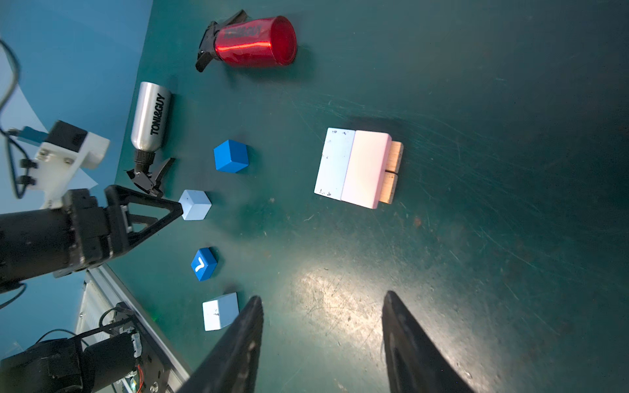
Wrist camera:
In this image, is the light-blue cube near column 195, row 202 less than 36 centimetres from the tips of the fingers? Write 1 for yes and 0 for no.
1
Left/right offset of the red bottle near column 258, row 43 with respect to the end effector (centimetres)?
left 6.1 centimetres
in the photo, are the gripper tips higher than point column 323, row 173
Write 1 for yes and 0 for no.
0
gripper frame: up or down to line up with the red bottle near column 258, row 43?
up
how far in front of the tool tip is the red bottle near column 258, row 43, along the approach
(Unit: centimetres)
approx. 22.8 centimetres
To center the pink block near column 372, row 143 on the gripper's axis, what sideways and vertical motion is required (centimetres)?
right 5.0 centimetres, then up 2.9 centimetres
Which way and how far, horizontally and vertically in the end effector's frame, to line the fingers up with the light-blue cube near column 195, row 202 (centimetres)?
left 16.8 centimetres, then down 7.9 centimetres
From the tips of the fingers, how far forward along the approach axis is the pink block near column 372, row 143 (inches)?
approx. 4.7 inches
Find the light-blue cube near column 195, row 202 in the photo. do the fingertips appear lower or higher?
lower
